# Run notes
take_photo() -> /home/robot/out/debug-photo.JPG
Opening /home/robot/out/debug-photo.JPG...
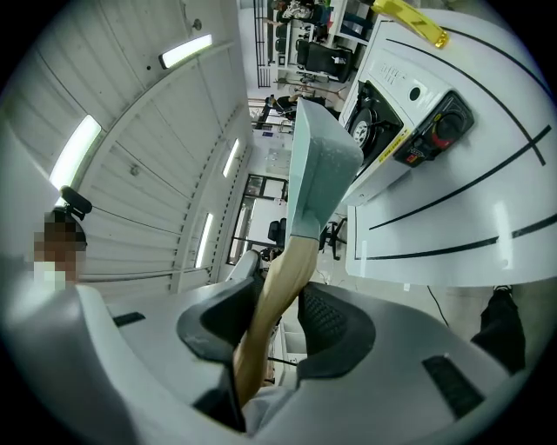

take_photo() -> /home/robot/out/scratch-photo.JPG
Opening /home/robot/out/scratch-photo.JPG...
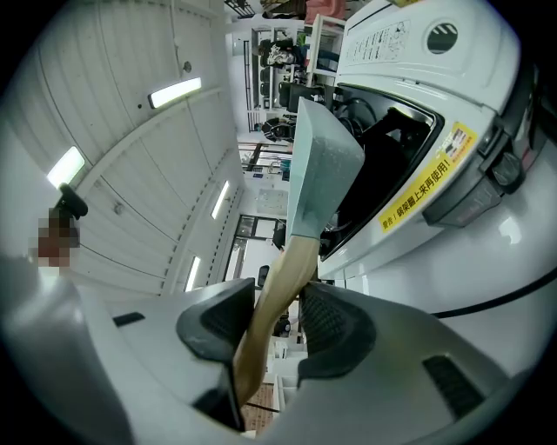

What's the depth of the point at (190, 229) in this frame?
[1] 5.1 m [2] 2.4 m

2

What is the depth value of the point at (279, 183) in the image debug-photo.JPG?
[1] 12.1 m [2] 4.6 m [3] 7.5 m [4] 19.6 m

2

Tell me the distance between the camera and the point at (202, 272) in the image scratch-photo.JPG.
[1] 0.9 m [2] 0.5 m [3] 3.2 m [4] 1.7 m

3

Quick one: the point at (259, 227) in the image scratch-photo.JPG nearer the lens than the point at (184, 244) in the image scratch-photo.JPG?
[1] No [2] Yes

1

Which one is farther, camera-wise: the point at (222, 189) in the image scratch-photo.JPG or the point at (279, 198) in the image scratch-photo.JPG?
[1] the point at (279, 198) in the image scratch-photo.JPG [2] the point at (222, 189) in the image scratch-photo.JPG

1

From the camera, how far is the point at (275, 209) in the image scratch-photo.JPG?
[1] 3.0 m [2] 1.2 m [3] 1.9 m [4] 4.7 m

4

